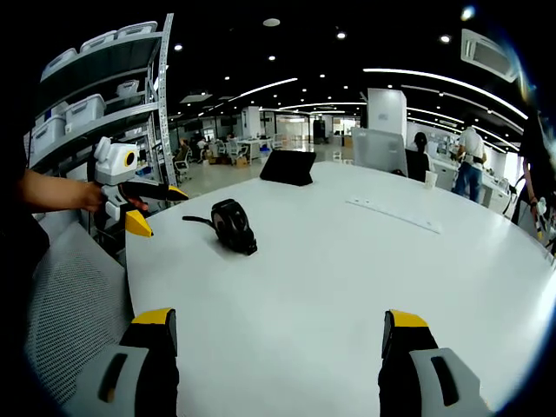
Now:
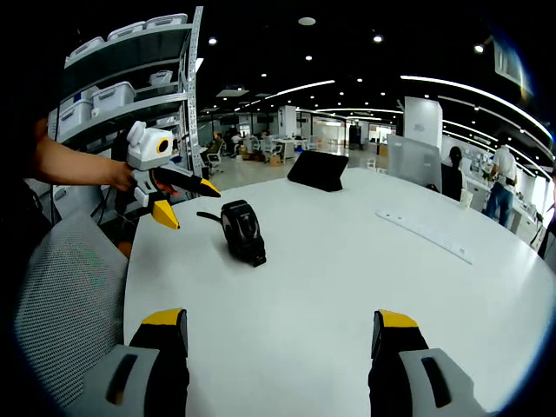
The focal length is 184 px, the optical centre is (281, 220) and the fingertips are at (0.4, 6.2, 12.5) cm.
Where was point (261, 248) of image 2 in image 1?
[251, 239]
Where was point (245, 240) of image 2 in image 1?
[237, 232]
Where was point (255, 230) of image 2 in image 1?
[245, 223]
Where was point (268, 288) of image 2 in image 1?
[259, 281]
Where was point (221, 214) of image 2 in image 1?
[212, 213]
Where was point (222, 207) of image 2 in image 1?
[213, 206]
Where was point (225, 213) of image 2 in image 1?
[217, 211]
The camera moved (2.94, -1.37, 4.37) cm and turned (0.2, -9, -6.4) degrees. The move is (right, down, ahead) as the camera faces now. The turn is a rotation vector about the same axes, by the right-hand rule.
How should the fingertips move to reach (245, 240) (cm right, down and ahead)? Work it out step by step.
Match in image 1: (237, 232)
Lens distortion: small
Without the rotation = (237, 232) rotated by (-0.2, 9, 6.4) degrees = (266, 229)
Parallax in x = 266 - 245 = 21 px
Pixels from centre = 266 - 281 = -15 px
Depth = (focal length × move right - pixels from centre × move ahead) / parallax = (184 × 2.94 - (-15) × 4.37) / 21 = (540.96 - (-65.55)) / 21 = 606.51 / 21 = 28.9 cm
Right of the camera = (x - centre x) × depth / focal length = (245 - 281) × 28.9 / 184 = -5.7 cm
Down from the camera = (y - centre y) × depth / focal length = (240 - 220) × 28.9 / 184 = 3.1 cm
Offset = (right, down, depth) - fingertips = (-5.7, 3.1, 28.9) - (0.4, 6.2, 12.5) = (-6.1, -3.1, 16.4) cm
Between the fingers? no
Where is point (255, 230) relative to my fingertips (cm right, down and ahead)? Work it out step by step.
Match in image 1: (245, 223)
Lens distortion: small
Without the rotation = (245, 223) rotated by (-0.2, 9, 6.4) degrees = (274, 221)
Parallax in x = 274 - 255 = 19 px
Pixels from centre = 274 - 281 = -7 px
Depth = (focal length × move right - pixels from centre × move ahead) / parallax = (184 × 2.94 - (-7) × 4.37) / 19 = (540.96 - (-30.59)) / 19 = 571.55 / 19 = 30.1 cm
Right of the camera = (x - centre x) × depth / focal length = (255 - 281) × 30.1 / 184 = -4.3 cm
Down from the camera = (y - centre y) × depth / focal length = (230 - 220) × 30.1 / 184 = 1.6 cm
Offset = (right, down, depth) - fingertips = (-4.3, 1.6, 30.1) - (0.4, 6.2, 12.5) = (-4.7, -4.6, 17.6) cm
Between the fingers? no
